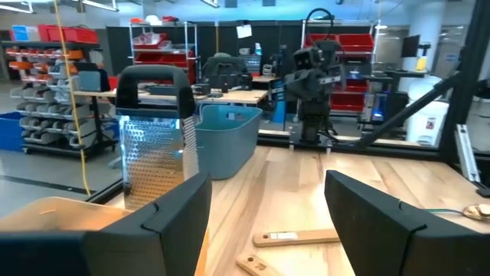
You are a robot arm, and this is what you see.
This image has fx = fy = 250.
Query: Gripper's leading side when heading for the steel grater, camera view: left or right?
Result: left
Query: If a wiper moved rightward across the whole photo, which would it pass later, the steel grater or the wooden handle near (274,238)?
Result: the wooden handle
